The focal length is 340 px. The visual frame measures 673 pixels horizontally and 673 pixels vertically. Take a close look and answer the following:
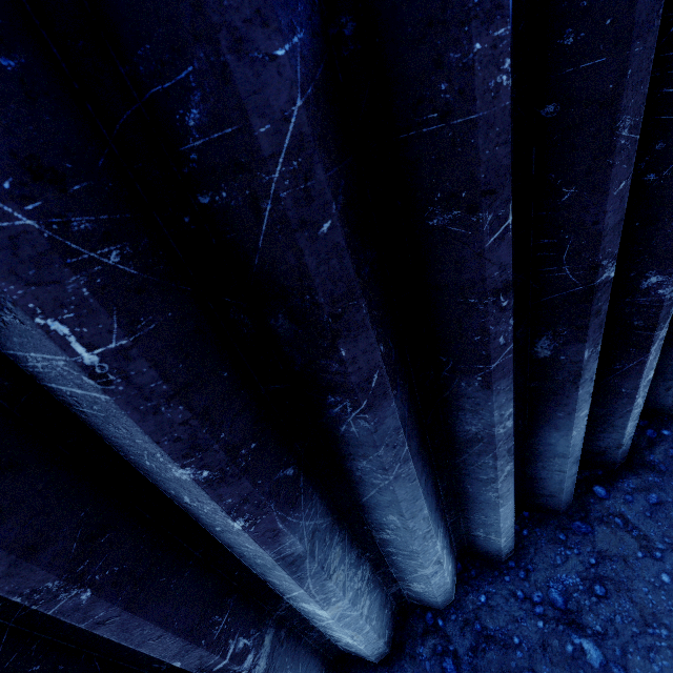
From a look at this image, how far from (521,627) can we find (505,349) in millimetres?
1850

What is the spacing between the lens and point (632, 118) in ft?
3.19

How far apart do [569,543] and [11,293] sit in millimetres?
2924

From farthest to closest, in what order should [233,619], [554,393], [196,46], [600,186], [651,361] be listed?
[651,361] > [554,393] > [233,619] > [600,186] > [196,46]

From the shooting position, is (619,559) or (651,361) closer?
(651,361)

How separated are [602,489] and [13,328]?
309 centimetres

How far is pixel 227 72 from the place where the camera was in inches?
22.2

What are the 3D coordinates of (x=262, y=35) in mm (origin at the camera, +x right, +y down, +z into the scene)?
(-123, -498, 557)

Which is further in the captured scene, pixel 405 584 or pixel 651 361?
pixel 405 584

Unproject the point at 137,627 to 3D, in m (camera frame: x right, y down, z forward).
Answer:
(-0.62, 0.91, 1.05)

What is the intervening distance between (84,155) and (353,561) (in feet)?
5.94

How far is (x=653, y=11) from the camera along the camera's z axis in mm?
844

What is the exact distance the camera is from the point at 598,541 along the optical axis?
2.09 m

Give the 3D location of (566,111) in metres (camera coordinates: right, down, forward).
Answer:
(0.67, -0.65, 0.98)

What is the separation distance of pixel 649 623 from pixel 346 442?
2073 millimetres

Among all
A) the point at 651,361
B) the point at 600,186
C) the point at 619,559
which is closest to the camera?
the point at 600,186

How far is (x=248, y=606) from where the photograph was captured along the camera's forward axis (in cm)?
146

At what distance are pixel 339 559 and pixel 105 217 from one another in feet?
5.06

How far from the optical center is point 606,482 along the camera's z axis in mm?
2289

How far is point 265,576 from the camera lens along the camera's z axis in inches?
55.4

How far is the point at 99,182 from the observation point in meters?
0.63

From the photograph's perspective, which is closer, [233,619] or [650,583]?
[233,619]

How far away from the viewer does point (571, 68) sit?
36.2 inches
